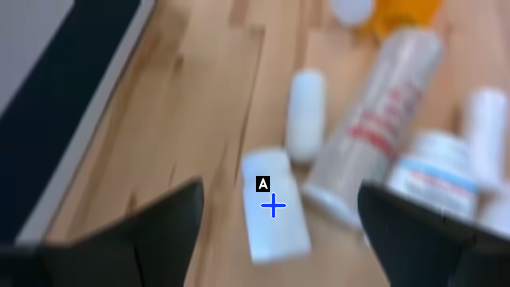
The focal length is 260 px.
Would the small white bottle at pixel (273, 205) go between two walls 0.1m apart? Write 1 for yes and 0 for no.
1

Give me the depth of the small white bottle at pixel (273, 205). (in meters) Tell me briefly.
Roughly 0.180m from the viewpoint.

